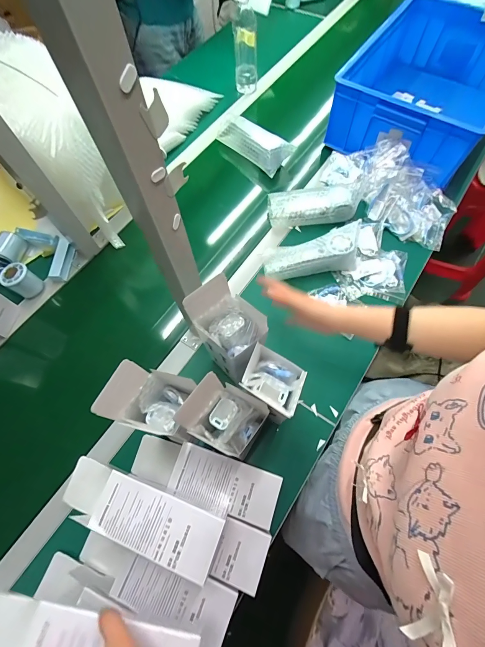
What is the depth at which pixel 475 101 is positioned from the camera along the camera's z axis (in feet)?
3.14

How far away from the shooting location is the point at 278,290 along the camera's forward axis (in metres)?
0.47

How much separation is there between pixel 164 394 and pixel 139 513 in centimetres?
15.3

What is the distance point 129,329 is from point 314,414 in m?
0.70

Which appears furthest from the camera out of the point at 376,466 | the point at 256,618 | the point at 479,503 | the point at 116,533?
the point at 256,618

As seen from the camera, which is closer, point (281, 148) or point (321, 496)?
point (321, 496)

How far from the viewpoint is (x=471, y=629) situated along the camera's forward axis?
157 millimetres

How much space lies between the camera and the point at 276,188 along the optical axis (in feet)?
2.79

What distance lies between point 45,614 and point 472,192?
1382mm

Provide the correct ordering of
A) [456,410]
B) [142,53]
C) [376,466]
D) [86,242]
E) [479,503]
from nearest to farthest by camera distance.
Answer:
[479,503], [456,410], [376,466], [86,242], [142,53]

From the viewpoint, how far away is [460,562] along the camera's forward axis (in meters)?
0.17

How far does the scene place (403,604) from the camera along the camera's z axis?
195 mm

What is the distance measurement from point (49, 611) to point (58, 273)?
22.98 inches

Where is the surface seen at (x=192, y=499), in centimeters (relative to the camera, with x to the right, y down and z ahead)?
(-7.5, 26.1, 45.4)

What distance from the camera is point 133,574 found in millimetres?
432

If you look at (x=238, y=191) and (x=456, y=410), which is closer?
(x=456, y=410)

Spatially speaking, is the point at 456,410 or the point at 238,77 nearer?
the point at 456,410

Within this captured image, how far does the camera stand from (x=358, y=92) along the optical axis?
669mm

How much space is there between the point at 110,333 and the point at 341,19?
139.8cm

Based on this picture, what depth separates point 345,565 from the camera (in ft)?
1.30

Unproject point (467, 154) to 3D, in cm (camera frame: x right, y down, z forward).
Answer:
(47.0, -35.3, 63.9)

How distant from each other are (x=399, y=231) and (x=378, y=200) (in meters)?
0.09

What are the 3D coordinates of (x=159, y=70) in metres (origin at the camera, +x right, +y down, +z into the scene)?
(-0.291, -0.888, 1.074)
